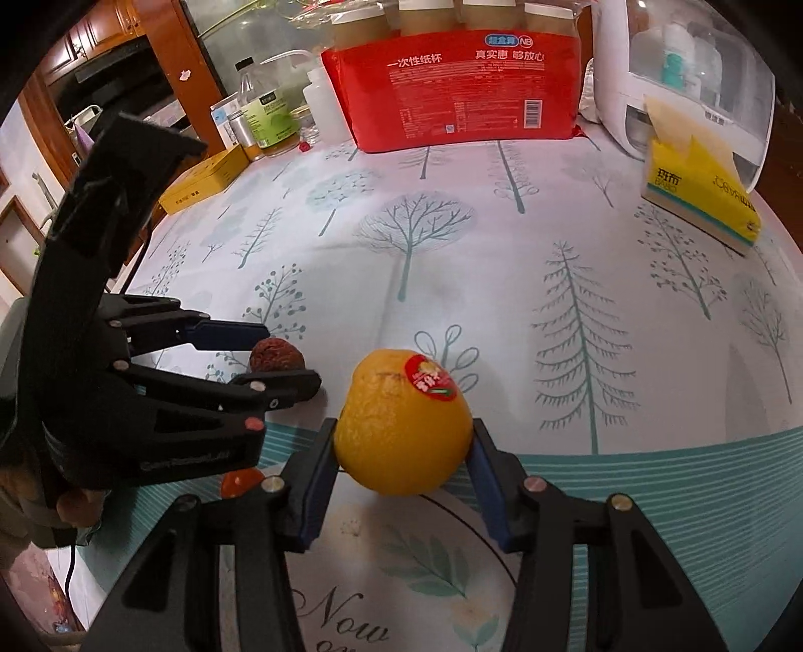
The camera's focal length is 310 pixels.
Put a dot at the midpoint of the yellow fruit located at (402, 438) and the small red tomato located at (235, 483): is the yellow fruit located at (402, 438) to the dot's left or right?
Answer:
Right
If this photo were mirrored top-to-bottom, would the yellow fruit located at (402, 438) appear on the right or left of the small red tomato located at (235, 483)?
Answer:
Right
